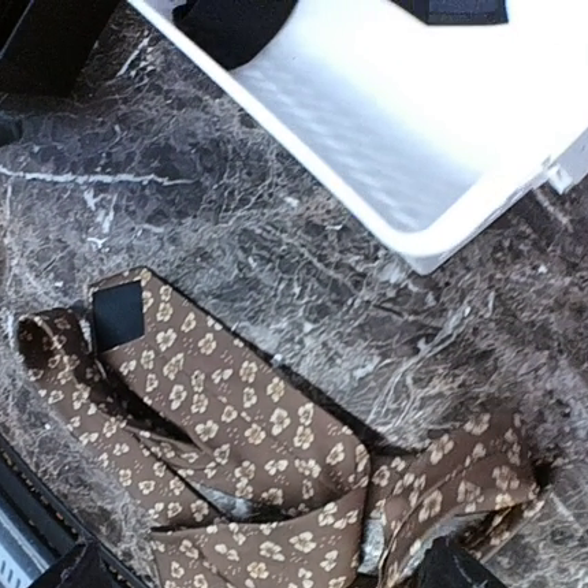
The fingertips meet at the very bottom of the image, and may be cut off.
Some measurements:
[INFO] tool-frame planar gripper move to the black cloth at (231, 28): Left: 2.1 centimetres and up: 14.8 centimetres
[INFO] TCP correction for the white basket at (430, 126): Right: 8.8 centimetres and up: 8.8 centimetres
